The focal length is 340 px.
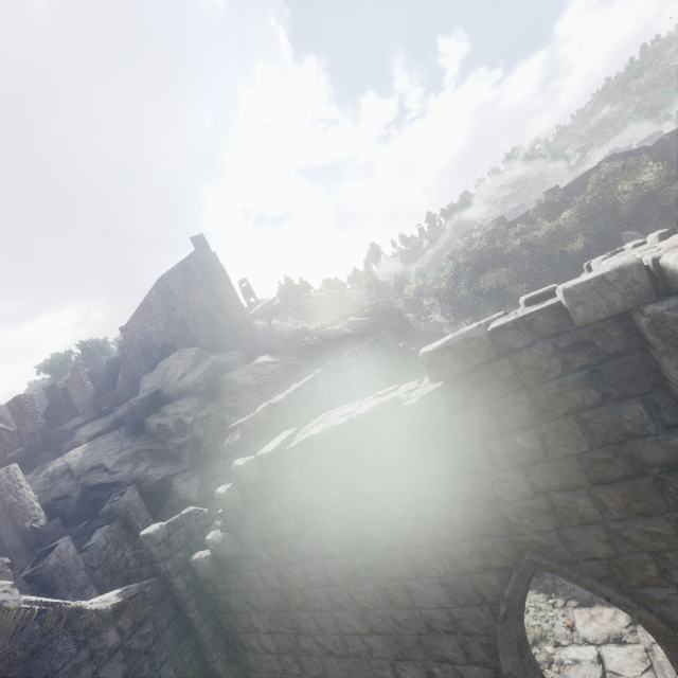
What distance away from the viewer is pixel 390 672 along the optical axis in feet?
17.2

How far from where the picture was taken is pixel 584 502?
3.72 metres

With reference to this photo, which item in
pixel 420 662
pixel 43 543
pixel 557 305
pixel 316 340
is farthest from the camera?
pixel 316 340

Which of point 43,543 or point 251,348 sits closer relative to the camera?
point 43,543

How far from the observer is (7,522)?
55.0 feet

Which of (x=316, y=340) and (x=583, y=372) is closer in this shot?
(x=583, y=372)

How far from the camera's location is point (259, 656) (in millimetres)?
6551

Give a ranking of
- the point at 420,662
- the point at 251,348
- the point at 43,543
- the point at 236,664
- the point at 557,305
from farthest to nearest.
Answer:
the point at 251,348 → the point at 43,543 → the point at 236,664 → the point at 420,662 → the point at 557,305

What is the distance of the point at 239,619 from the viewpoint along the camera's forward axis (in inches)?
260

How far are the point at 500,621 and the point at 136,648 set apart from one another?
620 cm

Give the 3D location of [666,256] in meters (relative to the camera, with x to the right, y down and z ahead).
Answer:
(2.72, -0.68, 2.81)

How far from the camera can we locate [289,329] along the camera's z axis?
55438 mm

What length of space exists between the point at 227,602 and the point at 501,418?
21.4 feet

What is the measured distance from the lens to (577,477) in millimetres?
3688

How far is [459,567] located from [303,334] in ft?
91.3

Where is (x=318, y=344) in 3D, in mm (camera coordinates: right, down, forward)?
(-1781, 502, 29234)

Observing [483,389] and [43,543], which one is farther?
[43,543]

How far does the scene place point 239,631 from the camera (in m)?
6.67

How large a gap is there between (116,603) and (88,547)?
1228 cm

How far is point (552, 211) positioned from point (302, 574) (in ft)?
93.4

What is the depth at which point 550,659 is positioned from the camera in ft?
22.3

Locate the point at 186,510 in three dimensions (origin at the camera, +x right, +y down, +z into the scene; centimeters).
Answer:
(-358, 403, 799)

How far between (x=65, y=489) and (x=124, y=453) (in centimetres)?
341
